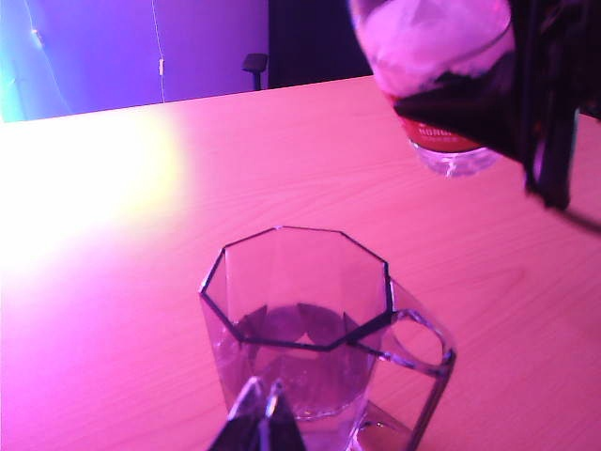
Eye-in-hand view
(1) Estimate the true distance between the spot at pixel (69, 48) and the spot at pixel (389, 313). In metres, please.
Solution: ~1.807 metres
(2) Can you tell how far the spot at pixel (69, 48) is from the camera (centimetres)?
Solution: ~156.9 centimetres
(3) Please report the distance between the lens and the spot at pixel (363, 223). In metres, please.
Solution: ~0.414 metres
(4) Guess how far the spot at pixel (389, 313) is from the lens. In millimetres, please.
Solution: ~166 millimetres
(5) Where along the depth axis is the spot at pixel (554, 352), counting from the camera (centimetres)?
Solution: ~28.4 centimetres
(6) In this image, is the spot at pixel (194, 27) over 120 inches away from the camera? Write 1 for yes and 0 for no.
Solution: 0
